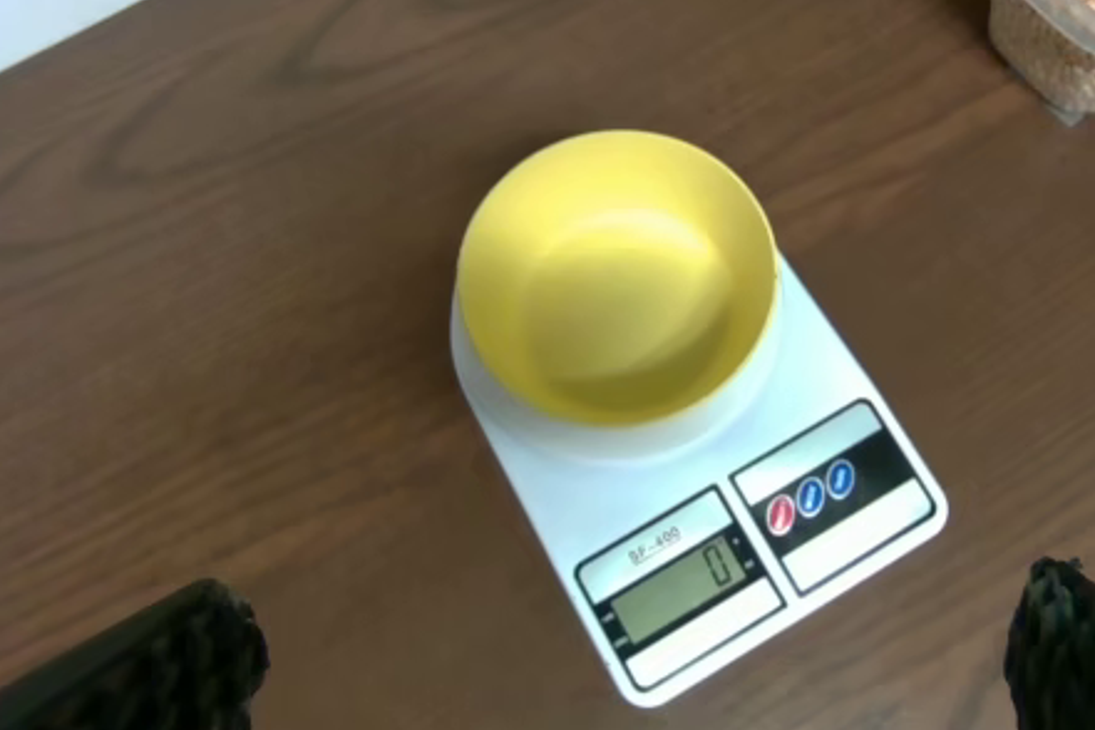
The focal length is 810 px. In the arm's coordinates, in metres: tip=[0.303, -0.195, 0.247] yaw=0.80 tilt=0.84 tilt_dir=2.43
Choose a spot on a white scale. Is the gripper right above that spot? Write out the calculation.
White scale: at (718, 515)
Where the gripper would land: (666, 653)
Error right in the picture ≈ 0.021 m
Error up in the picture ≈ 0.053 m
Picture right, in the arm's axes = (cos(yaw), sin(yaw)) = (cos(0.80), sin(0.80)) = (0.697, 0.717)
Picture up, in the arm's axes = (-sin(yaw), cos(yaw)) = (-0.717, 0.697)
Move = error right · picture right + error up · picture up = 0.021 · (0.697, 0.717) + 0.053 · (-0.717, 0.697) = (-0.023, 0.052) m
New position = tip + move = (0.303, -0.195) + (-0.023, 0.052) = (0.280, -0.143) m
Distance to move = √((-0.023)² + 0.052²) = 0.057 m
Lined up (within 0.02 m)? 0.057 ≥ 0.02, so no
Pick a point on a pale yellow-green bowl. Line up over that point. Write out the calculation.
Pale yellow-green bowl: at (619, 252)
Where the gripper would land: (666, 653)
Error right in the picture ≈ -0.019 m
Error up in the picture ≈ 0.159 m
Picture right, in the arm's axes = (cos(yaw), sin(yaw)) = (cos(0.80), sin(0.80)) = (0.697, 0.717)
Picture up, in the arm's axes = (-sin(yaw), cos(yaw)) = (-0.717, 0.697)
Move = error right · picture right + error up · picture up = -0.019 · (0.697, 0.717) + 0.159 · (-0.717, 0.697) = (-0.127, 0.097) m
New position = tip + move = (0.303, -0.195) + (-0.127, 0.097) = (0.176, -0.098) m
Distance to move = √((-0.127)² + 0.097²) = 0.160 m
Lined up before moving (within 0.02 m)? 0.160 ≥ 0.02, so no
